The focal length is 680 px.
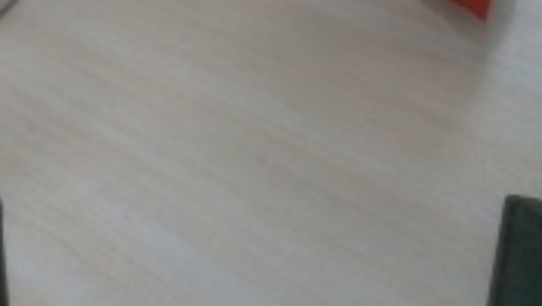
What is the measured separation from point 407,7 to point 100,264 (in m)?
0.134

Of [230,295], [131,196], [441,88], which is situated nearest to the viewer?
[230,295]

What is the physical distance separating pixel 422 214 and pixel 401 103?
0.040 m

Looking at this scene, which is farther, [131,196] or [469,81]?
[469,81]

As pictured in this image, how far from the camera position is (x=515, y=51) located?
219mm

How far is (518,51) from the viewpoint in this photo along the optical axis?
219 millimetres

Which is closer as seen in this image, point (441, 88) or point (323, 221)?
point (323, 221)

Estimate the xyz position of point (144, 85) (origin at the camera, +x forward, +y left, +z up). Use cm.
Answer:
(21.4, 4.1, 2.2)

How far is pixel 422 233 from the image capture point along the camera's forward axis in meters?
0.175

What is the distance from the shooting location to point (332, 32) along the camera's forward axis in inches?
8.92

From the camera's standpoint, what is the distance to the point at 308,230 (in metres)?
0.176

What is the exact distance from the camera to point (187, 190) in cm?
18.5

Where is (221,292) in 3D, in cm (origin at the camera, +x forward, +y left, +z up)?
(16.4, 1.2, -3.4)

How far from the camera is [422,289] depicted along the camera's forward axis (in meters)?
0.164

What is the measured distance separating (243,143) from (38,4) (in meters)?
0.105

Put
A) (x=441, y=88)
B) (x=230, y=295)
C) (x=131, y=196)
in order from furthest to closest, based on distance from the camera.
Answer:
(x=441, y=88) → (x=131, y=196) → (x=230, y=295)

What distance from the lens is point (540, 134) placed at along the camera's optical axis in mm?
196

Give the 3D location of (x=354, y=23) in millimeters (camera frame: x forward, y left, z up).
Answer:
(229, -27, 43)

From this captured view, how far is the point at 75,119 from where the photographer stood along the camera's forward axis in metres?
0.205

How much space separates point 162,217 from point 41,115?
5.8 cm

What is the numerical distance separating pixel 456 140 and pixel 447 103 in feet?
0.048

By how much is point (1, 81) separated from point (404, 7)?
5.37 inches

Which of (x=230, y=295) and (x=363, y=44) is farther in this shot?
(x=363, y=44)
